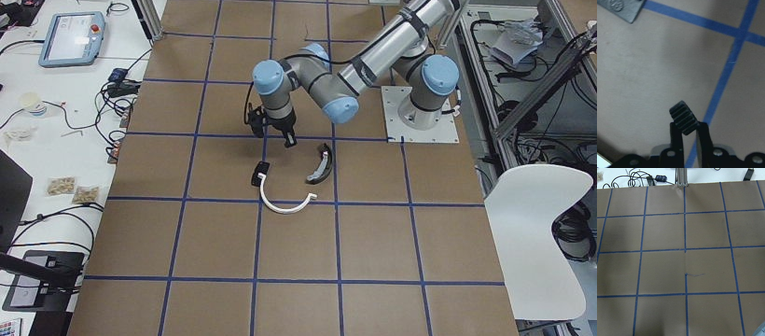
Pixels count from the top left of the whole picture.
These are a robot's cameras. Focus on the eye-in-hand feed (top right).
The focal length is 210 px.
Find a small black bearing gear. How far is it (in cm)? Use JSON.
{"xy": [683, 117], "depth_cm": 15.3}
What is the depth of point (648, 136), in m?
0.267
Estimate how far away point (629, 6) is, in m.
0.206
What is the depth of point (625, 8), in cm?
20.7
